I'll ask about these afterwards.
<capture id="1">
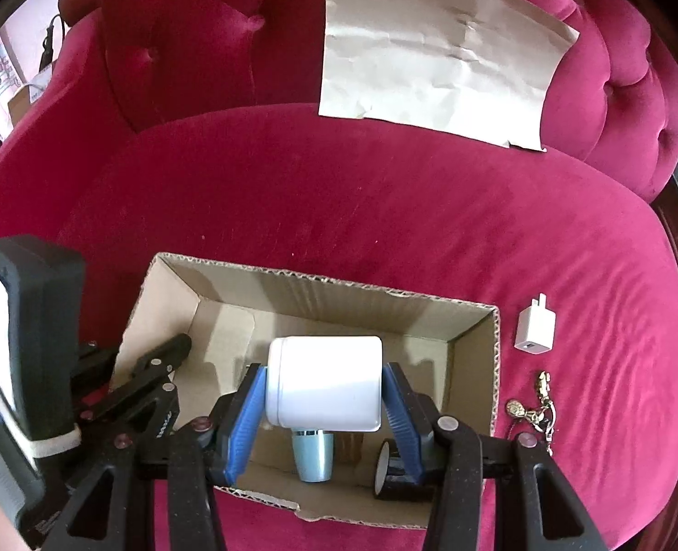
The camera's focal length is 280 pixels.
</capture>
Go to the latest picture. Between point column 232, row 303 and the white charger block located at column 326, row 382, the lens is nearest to the white charger block located at column 326, row 382.
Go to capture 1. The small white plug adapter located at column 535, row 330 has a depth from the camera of 17.0 cm.
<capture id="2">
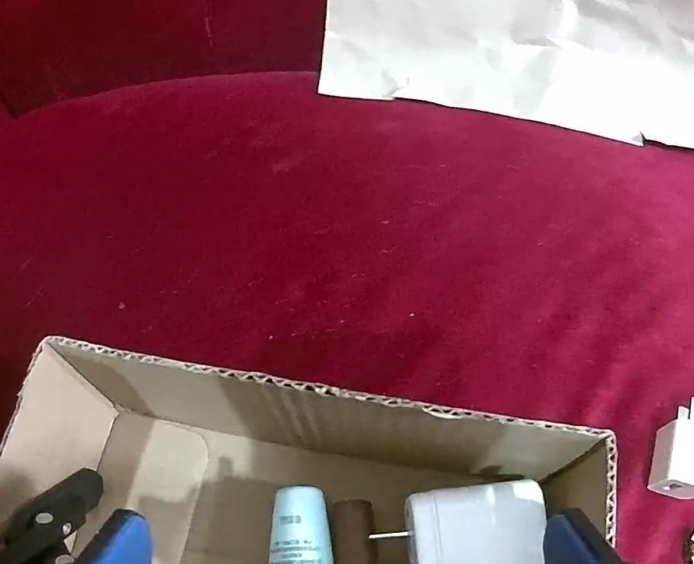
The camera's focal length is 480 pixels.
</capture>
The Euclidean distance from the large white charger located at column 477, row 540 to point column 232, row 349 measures 14.1 cm.
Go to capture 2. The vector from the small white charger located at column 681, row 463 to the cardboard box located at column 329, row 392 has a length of 15.7 cm.
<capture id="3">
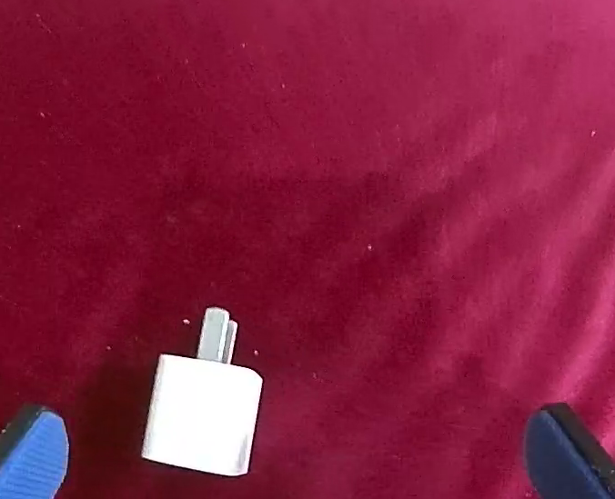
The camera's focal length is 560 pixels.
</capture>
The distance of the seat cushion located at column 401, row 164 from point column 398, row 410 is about 8.3 cm.
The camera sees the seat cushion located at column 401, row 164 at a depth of 19.0 cm.
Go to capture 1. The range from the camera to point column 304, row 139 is 28.9 cm.
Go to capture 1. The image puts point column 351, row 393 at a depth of 10.9 cm.
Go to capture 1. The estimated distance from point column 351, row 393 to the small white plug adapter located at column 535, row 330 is 15.5 cm.
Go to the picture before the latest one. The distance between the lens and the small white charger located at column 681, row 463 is 16.0 cm.
